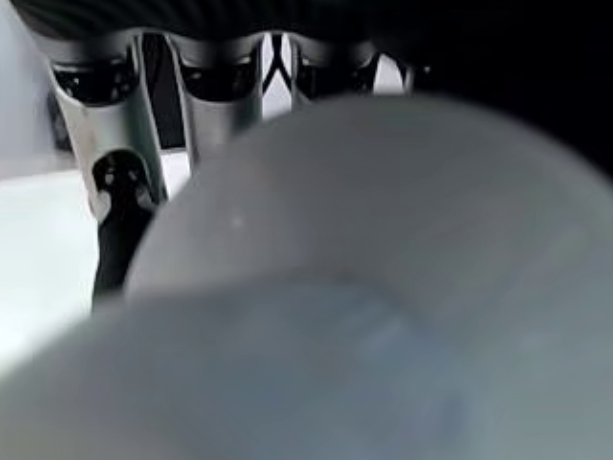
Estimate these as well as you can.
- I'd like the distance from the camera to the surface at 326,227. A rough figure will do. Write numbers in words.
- six centimetres
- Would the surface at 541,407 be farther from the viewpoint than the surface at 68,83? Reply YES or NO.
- NO
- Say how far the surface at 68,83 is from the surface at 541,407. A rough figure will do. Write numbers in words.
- ten centimetres
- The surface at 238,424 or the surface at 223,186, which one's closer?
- the surface at 238,424
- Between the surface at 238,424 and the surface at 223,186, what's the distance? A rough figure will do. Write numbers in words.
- three centimetres
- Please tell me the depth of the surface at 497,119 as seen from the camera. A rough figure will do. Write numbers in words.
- six centimetres
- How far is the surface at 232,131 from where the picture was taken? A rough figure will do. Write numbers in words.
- eleven centimetres
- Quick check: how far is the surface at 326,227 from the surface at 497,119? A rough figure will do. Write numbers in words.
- two centimetres
